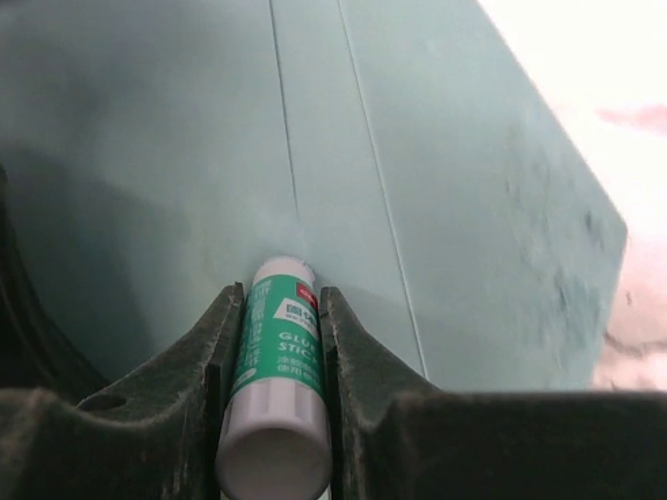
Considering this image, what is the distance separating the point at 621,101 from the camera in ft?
0.485

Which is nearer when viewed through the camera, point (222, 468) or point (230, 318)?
point (222, 468)

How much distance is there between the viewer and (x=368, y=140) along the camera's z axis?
5.91 inches

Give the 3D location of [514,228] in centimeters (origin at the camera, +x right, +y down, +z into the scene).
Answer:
(5.2, -0.6, 15.4)

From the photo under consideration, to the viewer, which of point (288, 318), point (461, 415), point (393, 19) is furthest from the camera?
point (393, 19)

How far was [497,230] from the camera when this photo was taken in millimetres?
155

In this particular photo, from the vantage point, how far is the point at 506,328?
160mm

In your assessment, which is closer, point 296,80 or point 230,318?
point 230,318

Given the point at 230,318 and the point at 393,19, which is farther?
the point at 393,19

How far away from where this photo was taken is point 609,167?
0.151 metres

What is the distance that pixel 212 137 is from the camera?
15.0 centimetres

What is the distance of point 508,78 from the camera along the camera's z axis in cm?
14.7

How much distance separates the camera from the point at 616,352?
0.529 ft

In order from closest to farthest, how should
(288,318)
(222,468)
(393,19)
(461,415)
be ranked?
(461,415), (222,468), (288,318), (393,19)

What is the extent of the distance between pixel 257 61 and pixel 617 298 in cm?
12.4

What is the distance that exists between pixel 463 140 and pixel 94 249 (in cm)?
11.3

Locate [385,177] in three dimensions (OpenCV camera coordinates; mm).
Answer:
(15, -21, 152)

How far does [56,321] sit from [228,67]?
93mm

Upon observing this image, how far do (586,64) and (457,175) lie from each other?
0.046 metres

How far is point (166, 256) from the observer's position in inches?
6.16

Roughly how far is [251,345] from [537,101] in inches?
4.04

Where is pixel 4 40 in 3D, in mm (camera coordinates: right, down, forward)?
(-94, -60, 145)
